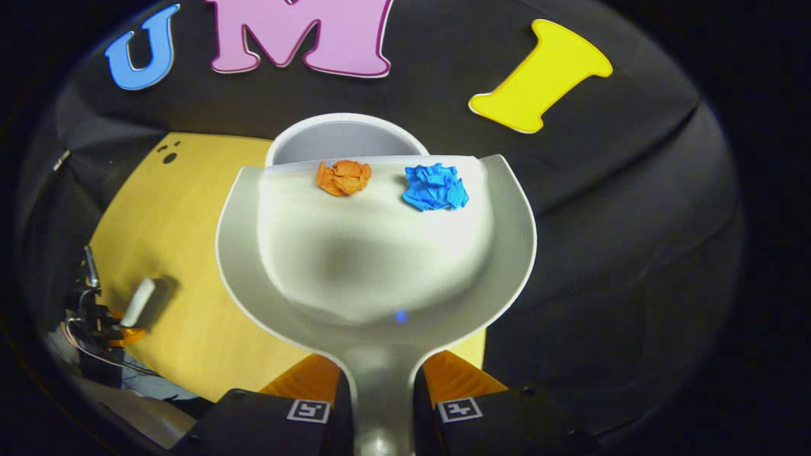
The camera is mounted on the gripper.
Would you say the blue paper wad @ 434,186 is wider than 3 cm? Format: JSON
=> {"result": true}
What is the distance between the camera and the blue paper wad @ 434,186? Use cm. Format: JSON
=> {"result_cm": 17.1}
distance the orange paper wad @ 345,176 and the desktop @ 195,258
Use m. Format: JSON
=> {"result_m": 0.439}
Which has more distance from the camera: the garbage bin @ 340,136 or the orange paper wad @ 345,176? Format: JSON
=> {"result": "garbage bin"}
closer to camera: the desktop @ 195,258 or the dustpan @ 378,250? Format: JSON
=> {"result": "dustpan"}
